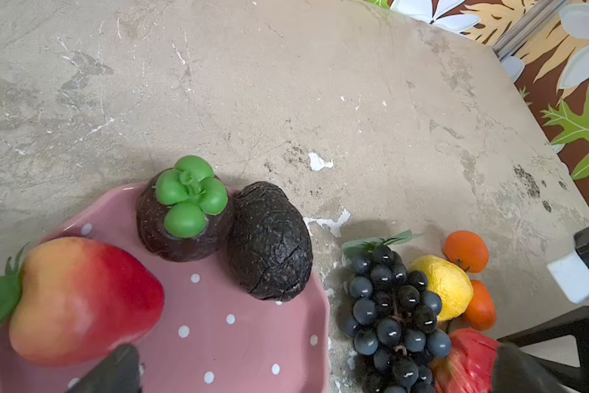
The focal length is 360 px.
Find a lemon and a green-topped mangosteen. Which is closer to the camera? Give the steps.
Lemon: pixel (447, 279), depth ≈ 30.8 cm
Green-topped mangosteen: pixel (182, 202), depth ≈ 21.3 cm
Compare the depths: 21.3 < 30.8
Closer: green-topped mangosteen
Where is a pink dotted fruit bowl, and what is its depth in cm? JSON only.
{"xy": [235, 352], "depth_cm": 23.9}
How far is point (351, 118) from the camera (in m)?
0.438
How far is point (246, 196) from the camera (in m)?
0.252
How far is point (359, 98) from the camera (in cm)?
46.8
